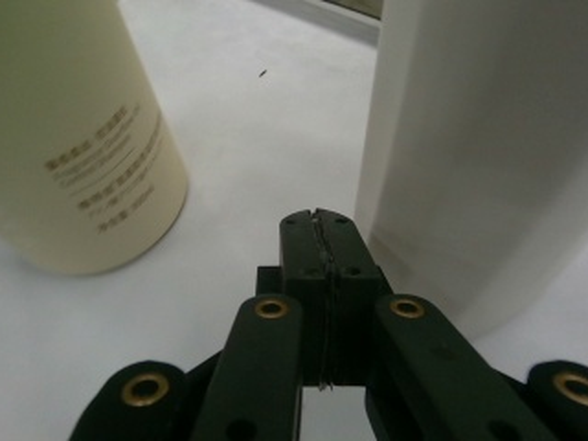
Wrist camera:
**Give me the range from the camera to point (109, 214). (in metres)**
0.134 metres

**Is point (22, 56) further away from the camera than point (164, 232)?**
nope

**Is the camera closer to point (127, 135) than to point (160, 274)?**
yep

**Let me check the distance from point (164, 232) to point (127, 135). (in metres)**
0.050 metres

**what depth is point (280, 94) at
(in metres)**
0.210 metres

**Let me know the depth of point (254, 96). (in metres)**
0.211 metres

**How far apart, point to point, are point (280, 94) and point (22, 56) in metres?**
0.137 metres

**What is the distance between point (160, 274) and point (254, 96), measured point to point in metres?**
0.108 metres

